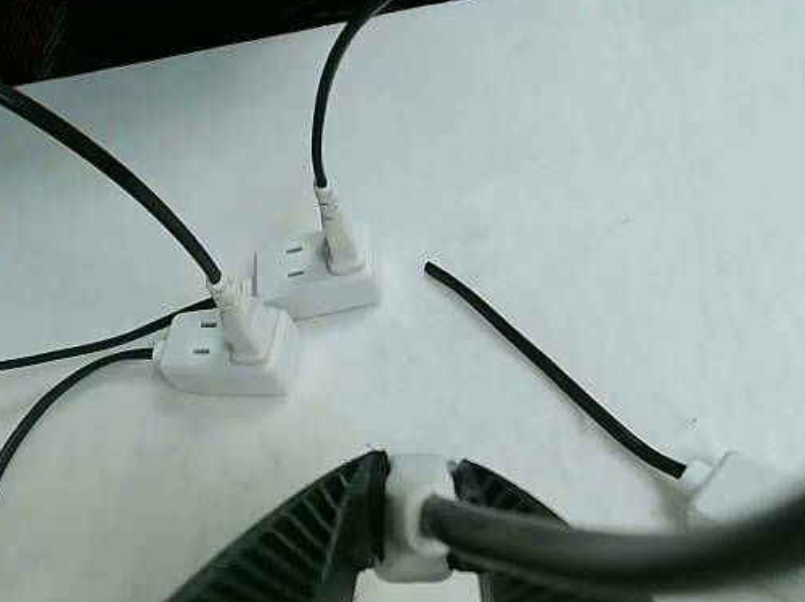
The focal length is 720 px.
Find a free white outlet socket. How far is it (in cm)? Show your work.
Position in the image: (293, 278)
Edges: (304, 233), (322, 313)
Apparent span = √((322 - 304)² + (313 - 233)²) = 82 px
Physical span ≈ 3.3 cm
Depth = focal length · physical span / apparent span = 720 · 3.3 / 82 = 29.0 cm
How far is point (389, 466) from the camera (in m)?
0.137
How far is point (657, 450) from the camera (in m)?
0.246
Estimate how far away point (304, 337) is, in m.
0.289
